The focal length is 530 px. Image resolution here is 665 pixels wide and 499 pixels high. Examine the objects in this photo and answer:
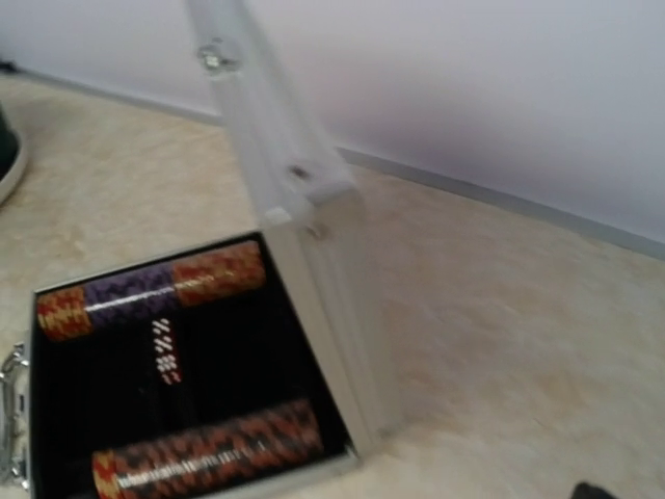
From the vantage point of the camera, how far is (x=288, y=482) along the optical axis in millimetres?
304

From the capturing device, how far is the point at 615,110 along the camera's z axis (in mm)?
392

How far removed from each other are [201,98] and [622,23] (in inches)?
18.00

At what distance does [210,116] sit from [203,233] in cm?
19.3

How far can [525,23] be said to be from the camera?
1.256 ft

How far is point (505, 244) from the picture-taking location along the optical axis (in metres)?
0.457

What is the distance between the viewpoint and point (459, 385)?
36.8 centimetres

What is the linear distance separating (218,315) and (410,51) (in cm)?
27.8

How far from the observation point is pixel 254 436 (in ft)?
1.000

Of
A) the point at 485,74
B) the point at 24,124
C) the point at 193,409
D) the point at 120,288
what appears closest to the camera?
the point at 193,409

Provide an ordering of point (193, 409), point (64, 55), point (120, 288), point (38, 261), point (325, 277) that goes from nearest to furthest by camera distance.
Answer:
point (325, 277) → point (193, 409) → point (120, 288) → point (38, 261) → point (64, 55)

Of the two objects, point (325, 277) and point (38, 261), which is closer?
point (325, 277)

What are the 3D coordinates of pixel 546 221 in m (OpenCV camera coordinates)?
(0.204, -0.026, 0.474)

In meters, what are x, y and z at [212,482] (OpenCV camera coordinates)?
(-0.068, 0.138, 0.295)

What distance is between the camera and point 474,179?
1.669 ft

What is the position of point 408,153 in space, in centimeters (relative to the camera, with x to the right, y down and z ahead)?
(8.2, -9.7, 52.6)

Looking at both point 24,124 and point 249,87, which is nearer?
point 249,87

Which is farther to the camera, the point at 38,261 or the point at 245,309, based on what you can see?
the point at 38,261

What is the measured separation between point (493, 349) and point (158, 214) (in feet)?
1.074

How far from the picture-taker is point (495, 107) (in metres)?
0.446

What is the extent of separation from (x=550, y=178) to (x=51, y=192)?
1.657ft

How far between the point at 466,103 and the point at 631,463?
32.1cm

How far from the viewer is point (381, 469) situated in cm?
33.1
